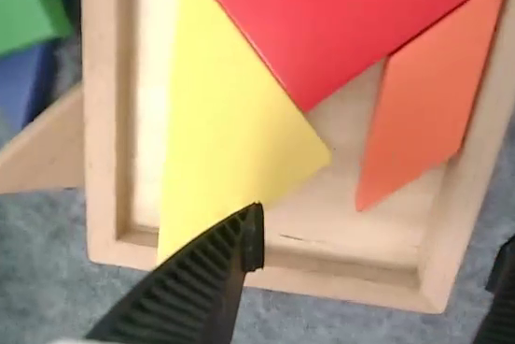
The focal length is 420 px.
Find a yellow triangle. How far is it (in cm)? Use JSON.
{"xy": [221, 133], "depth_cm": 12.9}
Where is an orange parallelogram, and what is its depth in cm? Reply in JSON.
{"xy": [426, 94], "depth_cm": 11.8}
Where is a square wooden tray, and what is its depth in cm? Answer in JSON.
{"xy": [102, 68], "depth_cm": 12.0}
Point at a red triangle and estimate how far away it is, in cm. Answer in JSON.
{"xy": [333, 1], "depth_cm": 11.2}
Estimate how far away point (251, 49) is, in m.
0.12
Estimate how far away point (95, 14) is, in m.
0.12
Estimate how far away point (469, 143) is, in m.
0.12
